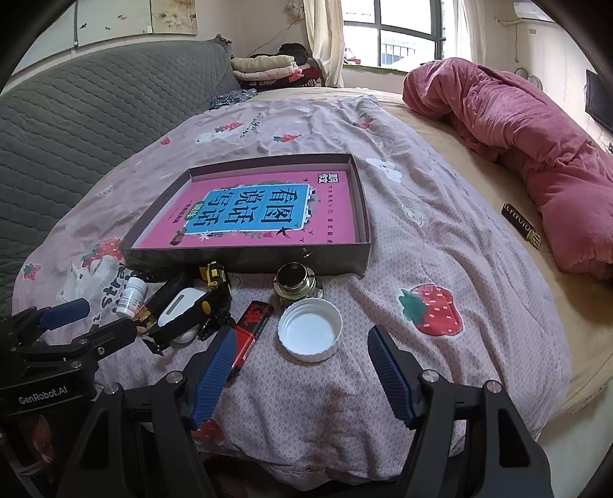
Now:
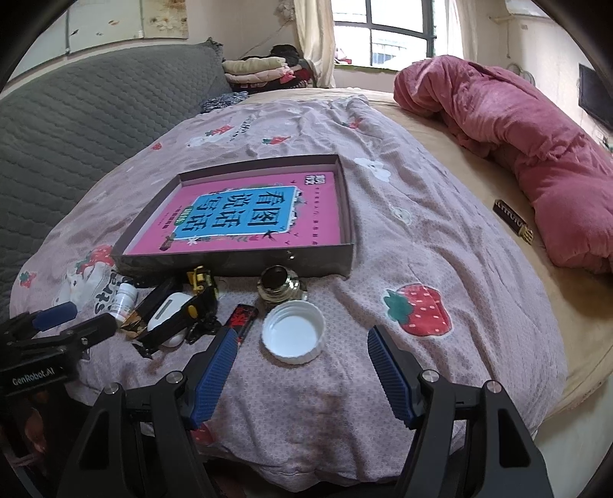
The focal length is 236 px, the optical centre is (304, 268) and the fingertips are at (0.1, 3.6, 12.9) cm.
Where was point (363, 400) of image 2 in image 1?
[378, 398]
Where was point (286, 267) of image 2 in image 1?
[303, 264]
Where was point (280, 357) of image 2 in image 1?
[296, 354]
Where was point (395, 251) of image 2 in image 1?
[409, 251]
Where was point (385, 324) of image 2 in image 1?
[401, 323]
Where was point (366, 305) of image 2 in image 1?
[382, 304]
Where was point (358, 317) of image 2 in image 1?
[373, 316]
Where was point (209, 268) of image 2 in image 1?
[223, 264]
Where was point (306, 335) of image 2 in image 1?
[322, 333]
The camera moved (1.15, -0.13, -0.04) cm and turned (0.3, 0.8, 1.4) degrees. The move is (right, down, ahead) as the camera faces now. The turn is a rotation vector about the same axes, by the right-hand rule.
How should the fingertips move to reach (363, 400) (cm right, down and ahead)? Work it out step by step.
In image 1: (378, 398)
Lens distortion: too large to triangulate
Estimated depth ≈ 14.3 cm
Right of the camera ≈ 4.1 cm
Down from the camera ≈ 9.3 cm
Offset = (right, down, depth) - fingertips = (4.1, 9.3, 14.3) - (0.1, 3.6, 12.9) = (4.0, 5.7, 1.4) cm
Between the fingers? no
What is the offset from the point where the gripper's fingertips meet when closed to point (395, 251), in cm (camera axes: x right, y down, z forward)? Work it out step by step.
In image 1: (409, 251)
Lens distortion: too large to triangulate
Estimated depth ≈ 22.7 cm
Right of the camera ≈ 9.3 cm
Down from the camera ≈ -1.7 cm
Offset = (right, down, depth) - fingertips = (9.3, -1.7, 22.7) - (0.1, 3.6, 12.9) = (9.2, -5.3, 9.8) cm
Between the fingers? no
